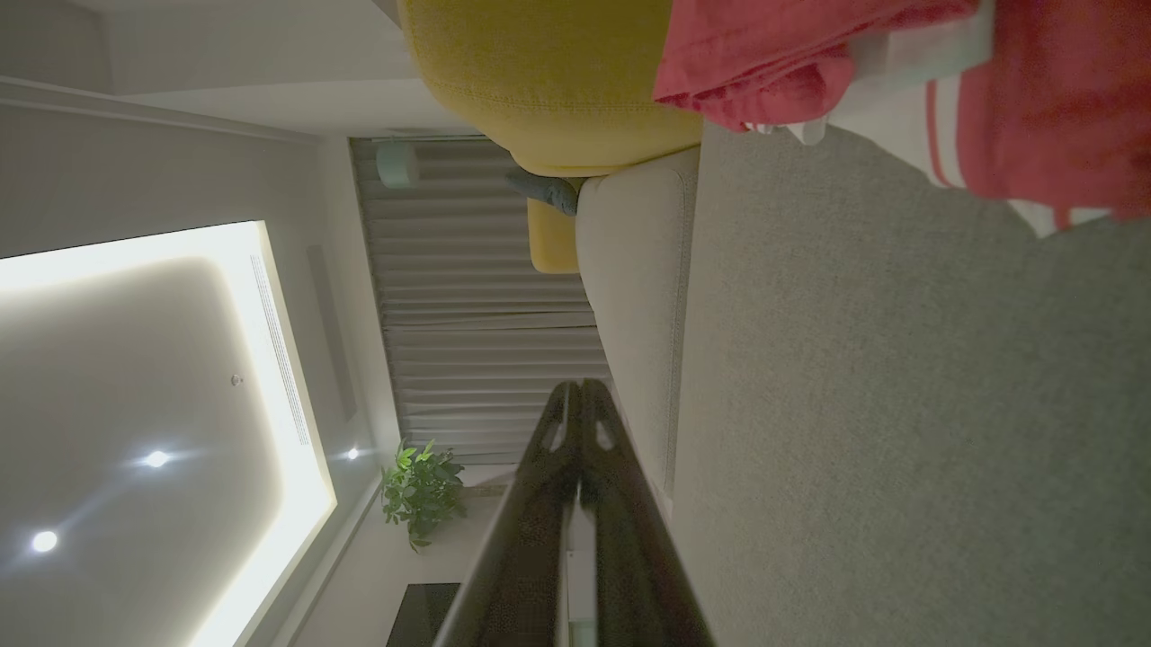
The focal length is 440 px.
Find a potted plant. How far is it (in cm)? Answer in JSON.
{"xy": [423, 490], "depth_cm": 355.4}
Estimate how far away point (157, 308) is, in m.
1.964
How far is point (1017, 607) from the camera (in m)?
0.115
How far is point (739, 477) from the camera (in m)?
0.277
